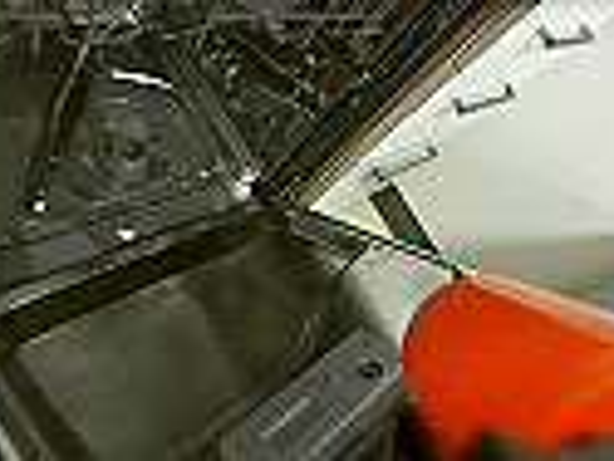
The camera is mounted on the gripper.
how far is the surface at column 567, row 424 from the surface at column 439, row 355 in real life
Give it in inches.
1.8

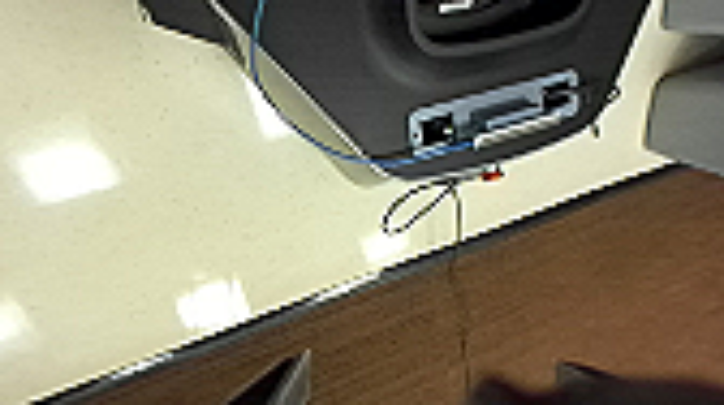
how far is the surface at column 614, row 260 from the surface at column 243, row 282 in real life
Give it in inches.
42.7

